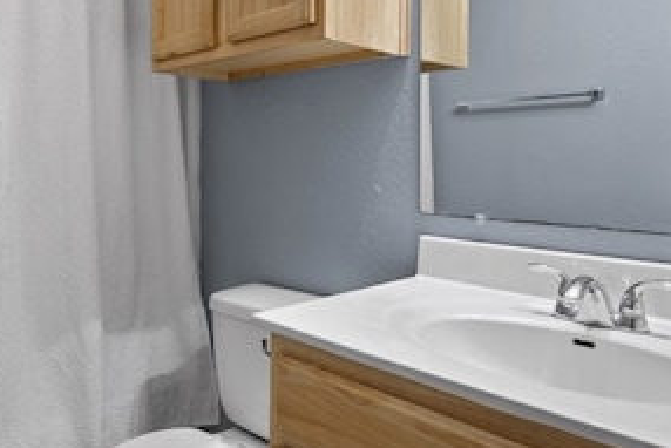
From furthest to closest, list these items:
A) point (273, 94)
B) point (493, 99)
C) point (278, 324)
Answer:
point (273, 94) > point (493, 99) > point (278, 324)

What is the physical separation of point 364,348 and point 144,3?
4.70 feet

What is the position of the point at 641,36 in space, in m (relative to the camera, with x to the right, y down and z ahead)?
(0.54, -0.35, 1.11)

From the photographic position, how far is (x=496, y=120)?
50.9 inches

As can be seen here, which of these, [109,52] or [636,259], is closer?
[636,259]

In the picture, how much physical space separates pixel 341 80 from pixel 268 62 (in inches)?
8.0

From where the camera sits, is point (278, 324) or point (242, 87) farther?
point (242, 87)

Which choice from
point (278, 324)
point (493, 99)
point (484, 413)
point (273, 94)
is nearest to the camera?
point (484, 413)

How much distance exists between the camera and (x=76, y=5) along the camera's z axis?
1.56 metres

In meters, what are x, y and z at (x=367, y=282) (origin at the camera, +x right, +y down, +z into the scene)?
(0.06, 0.14, 1.54)

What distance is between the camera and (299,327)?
991 mm

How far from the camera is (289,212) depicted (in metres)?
1.69

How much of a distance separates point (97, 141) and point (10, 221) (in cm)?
36

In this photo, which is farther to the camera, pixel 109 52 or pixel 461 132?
pixel 109 52

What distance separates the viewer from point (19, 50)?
146 cm

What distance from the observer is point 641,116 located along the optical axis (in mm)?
1127

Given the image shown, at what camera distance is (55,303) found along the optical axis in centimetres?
160

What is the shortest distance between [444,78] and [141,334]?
1235 mm

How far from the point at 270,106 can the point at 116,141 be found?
51 centimetres

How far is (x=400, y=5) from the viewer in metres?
1.33

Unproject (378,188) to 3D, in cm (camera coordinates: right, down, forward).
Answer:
(10, -10, 148)

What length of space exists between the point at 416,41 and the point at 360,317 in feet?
2.27

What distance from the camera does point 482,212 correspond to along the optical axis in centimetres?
134
